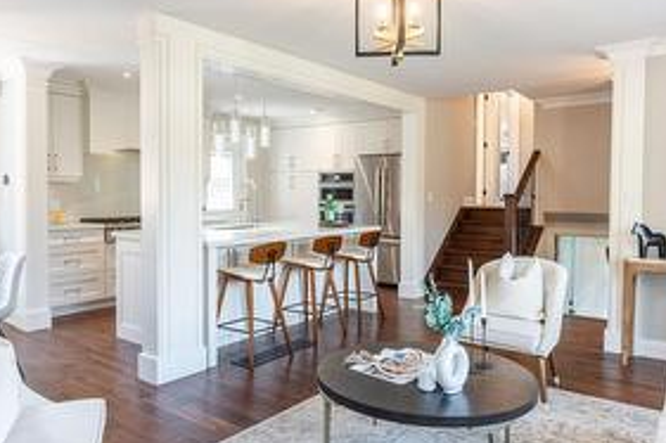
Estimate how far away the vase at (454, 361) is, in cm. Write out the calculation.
Edge pixels: (451, 335), (451, 394)
Physical size ≈ 24.8 cm
Size in pixels = 394 − 335 = 59 px
Focal length ≈ 540 px
Distance = focal length × physical size ÷ size in pixels = 540 × 24.8 ÷ 59 = 227.0 cm
